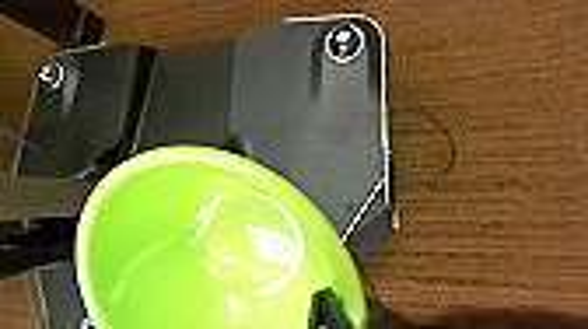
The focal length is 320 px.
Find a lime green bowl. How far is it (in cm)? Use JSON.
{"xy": [211, 250], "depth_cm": 16.3}
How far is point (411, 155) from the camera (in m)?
0.56
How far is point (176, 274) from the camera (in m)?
0.15
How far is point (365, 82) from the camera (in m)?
0.45
